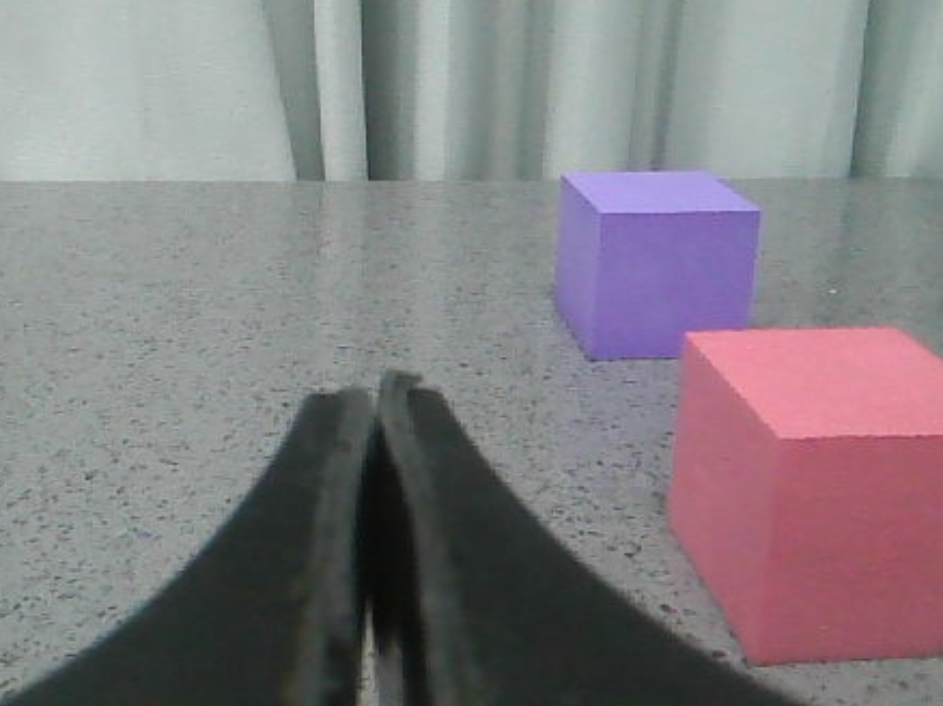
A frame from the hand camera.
Q1. Sliding a ruler held flat across the picture from its top edge downward, which of the purple cube near (657, 246) or the pink-red cube near (849, 489) does the ruler reach first?
A1. the purple cube

Q2. Say someone nudges the pink-red cube near (849, 489) straight away from the middle of the picture. Would it slide left or right?
A2. right

Q3. Does dragging the pink-red cube near (849, 489) rightward take it away from the middle of the image?
A3. yes

Q4. If the arm drove the camera straight at either of the purple cube near (657, 246) or the pink-red cube near (849, 489) at the same speed, which would leave less time to stop before impact?
A4. the pink-red cube

Q5. Scanning upward from the bottom edge of the image, which of the pink-red cube near (849, 489) or the purple cube near (657, 246) do you hit first?
A5. the pink-red cube

